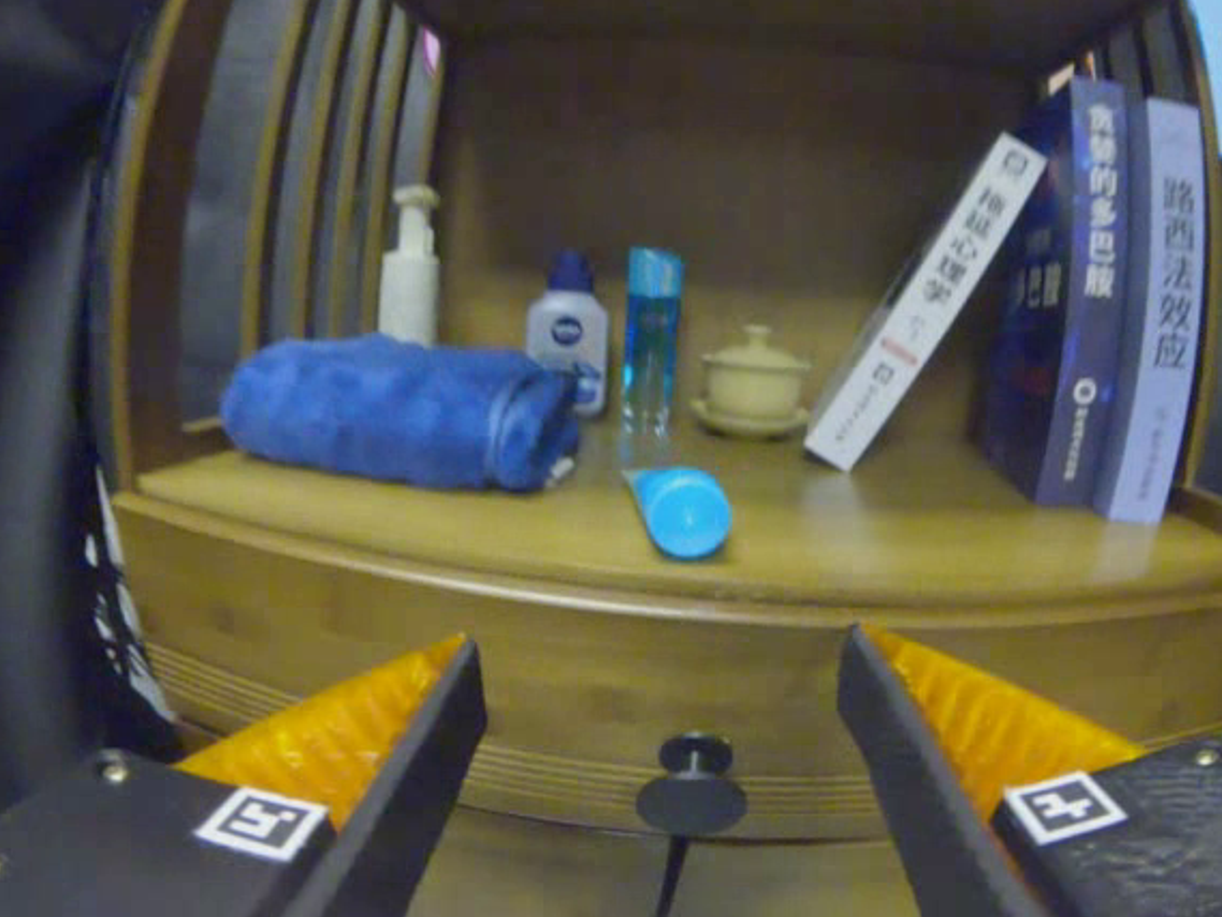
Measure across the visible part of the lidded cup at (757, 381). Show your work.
True size ≈ 7.3 cm
Edges: (704, 379), (807, 383)
Size in the image = √((807 - 704)² + (383 - 379)²) = 103 px
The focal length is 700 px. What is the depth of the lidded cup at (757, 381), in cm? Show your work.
Distance = focal length · true size / size in the image = 700 · 7.3 / 103 = 49.6 cm
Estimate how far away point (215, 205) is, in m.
0.58
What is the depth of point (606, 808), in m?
0.23
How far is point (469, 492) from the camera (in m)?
0.31
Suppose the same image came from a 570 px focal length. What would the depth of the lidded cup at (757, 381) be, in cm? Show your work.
Distance = focal length · true size / size in the image = 570 · 7.3 / 103 = 40.4 cm
